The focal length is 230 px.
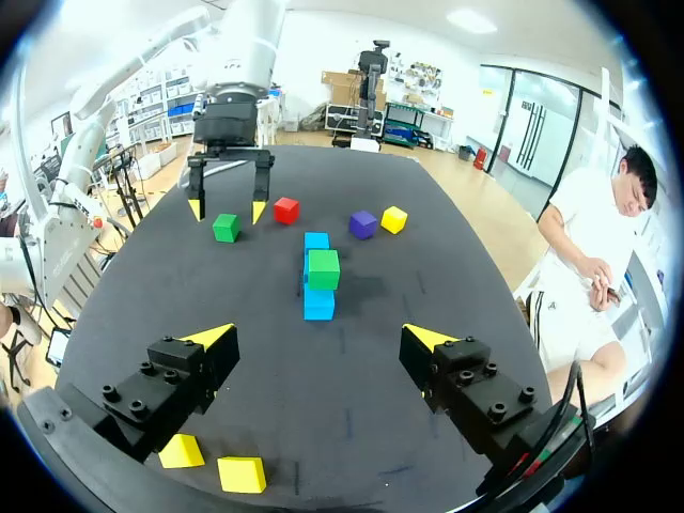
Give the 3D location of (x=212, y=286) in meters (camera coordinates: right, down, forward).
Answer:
(-0.143, 0.048, 0.253)

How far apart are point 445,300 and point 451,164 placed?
13.247 ft

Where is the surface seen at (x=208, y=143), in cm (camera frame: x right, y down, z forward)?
(-15.3, -13.6, 24.2)

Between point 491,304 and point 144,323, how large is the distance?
18.56 inches

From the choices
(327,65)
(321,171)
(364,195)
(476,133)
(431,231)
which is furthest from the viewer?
(476,133)

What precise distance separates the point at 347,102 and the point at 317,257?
3980mm

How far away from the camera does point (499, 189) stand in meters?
2.919

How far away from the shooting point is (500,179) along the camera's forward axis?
10.706 ft

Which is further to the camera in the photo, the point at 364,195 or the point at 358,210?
the point at 364,195

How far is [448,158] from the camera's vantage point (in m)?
3.615

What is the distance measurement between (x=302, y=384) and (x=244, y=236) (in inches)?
9.02

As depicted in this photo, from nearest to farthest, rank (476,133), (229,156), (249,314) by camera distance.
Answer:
1. (249,314)
2. (229,156)
3. (476,133)

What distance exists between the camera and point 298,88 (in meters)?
3.318

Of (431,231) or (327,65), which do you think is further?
(327,65)

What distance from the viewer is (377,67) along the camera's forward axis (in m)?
1.776

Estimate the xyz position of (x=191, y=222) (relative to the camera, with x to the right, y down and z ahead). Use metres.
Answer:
(-0.235, -0.045, 0.342)

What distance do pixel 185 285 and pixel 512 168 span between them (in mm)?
5030

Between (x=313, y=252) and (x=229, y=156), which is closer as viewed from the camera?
(x=313, y=252)

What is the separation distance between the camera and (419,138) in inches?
150.94

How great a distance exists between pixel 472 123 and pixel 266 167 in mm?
5480

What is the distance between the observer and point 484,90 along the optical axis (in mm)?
3019

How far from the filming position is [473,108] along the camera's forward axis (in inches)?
136.44

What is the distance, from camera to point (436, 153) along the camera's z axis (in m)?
3.702
